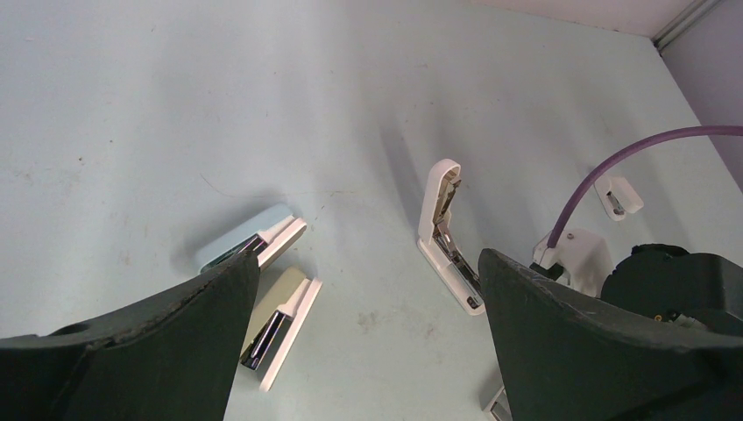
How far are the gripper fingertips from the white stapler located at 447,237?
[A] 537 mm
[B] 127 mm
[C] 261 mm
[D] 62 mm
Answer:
C
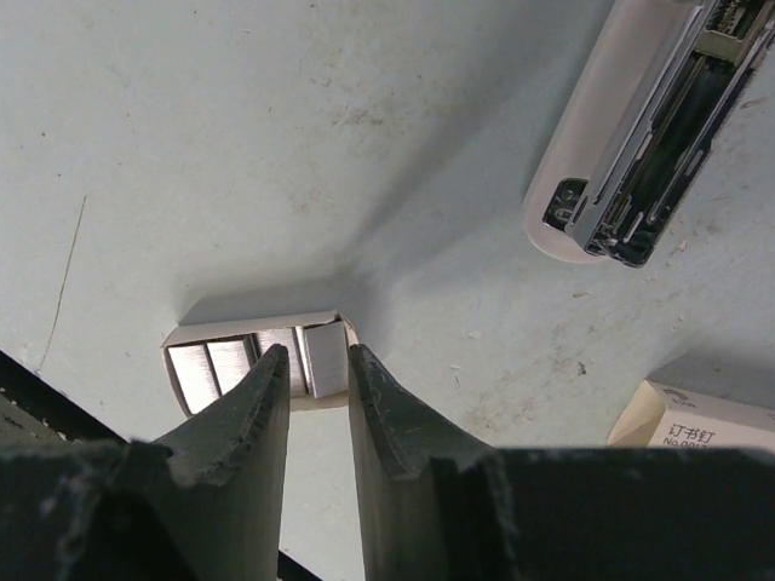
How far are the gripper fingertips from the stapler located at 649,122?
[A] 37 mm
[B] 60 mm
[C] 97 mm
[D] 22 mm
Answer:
C
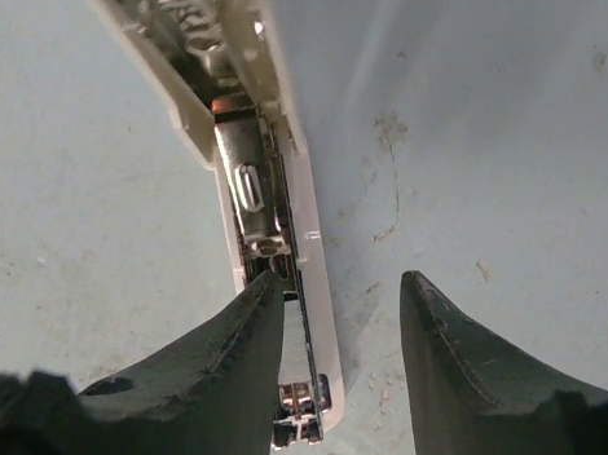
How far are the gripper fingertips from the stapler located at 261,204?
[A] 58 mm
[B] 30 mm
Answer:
B
